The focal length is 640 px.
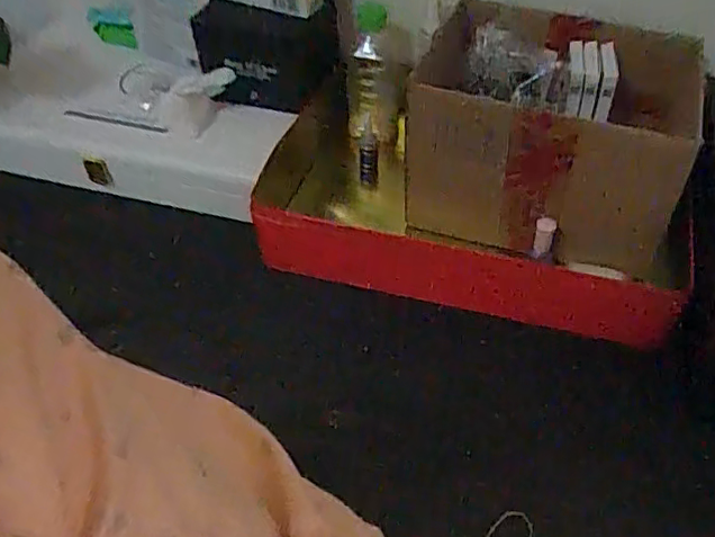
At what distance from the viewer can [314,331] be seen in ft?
2.34

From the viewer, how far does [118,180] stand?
28.77 inches

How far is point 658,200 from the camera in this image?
61.4 cm

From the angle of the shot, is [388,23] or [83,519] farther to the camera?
[388,23]

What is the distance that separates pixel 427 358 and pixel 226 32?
1.392 feet

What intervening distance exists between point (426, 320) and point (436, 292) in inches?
1.61

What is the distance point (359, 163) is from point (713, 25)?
16.35 inches

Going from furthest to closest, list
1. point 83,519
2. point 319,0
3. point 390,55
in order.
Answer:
1. point 390,55
2. point 319,0
3. point 83,519

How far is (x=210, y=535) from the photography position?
0.25 meters

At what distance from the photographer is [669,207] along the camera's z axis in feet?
2.02

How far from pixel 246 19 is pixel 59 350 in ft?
2.00

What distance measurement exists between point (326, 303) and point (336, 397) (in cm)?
12.2

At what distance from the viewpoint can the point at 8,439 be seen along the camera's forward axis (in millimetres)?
191

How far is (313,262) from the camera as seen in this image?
66.0 cm

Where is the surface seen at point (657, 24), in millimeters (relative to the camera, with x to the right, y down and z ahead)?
(285, -233, 579)

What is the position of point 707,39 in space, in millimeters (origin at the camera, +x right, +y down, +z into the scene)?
(363, -238, 623)

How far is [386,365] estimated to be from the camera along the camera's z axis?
2.320ft

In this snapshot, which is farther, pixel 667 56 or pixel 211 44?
pixel 211 44

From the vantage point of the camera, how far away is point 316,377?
0.73 m

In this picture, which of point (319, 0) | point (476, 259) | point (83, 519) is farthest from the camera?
point (319, 0)

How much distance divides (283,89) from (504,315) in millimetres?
364

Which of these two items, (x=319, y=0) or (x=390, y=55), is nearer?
(x=319, y=0)

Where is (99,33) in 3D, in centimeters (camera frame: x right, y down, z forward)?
(-31.6, -29.2, 86.3)
